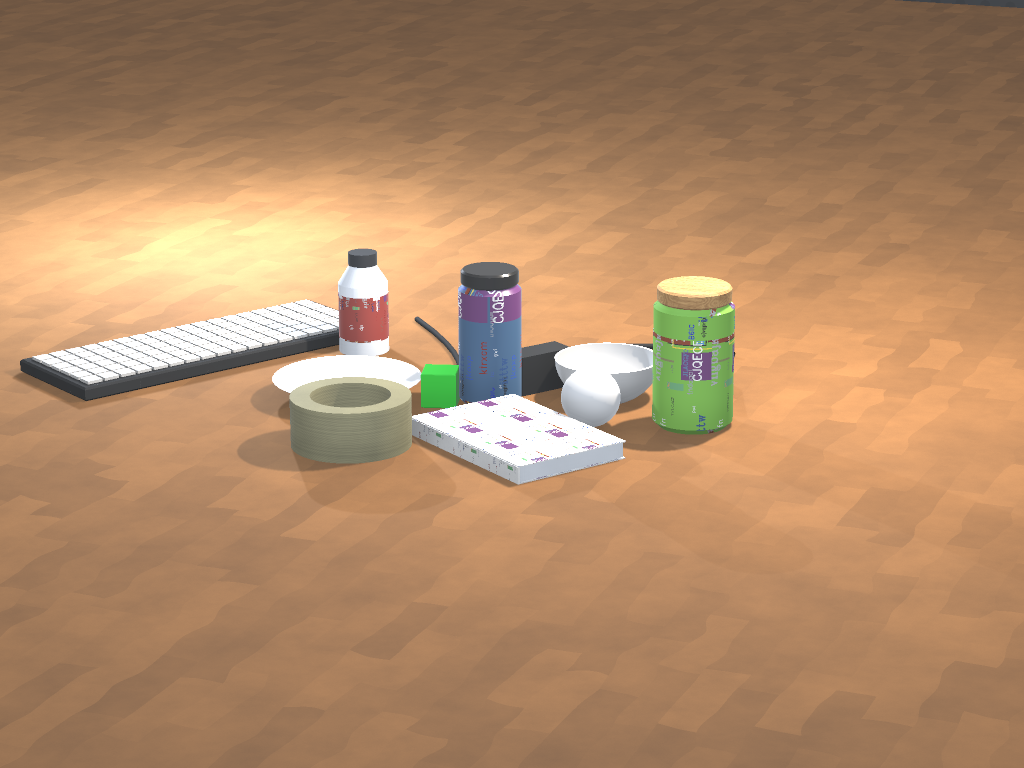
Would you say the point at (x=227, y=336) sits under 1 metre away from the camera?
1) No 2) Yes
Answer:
1
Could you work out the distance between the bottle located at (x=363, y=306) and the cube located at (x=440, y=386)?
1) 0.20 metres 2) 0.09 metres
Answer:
1
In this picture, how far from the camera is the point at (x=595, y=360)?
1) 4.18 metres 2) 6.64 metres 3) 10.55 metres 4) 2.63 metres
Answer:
4
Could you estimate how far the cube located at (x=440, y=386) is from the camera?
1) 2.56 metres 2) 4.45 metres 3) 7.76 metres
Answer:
1
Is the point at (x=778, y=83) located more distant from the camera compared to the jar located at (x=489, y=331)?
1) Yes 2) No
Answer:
1
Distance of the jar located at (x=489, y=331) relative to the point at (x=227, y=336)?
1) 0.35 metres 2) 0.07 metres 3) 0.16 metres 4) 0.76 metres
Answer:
1
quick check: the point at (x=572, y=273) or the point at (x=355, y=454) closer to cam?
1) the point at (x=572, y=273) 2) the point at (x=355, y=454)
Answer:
2
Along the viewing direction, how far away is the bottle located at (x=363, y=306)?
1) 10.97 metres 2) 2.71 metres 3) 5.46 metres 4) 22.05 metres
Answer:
2
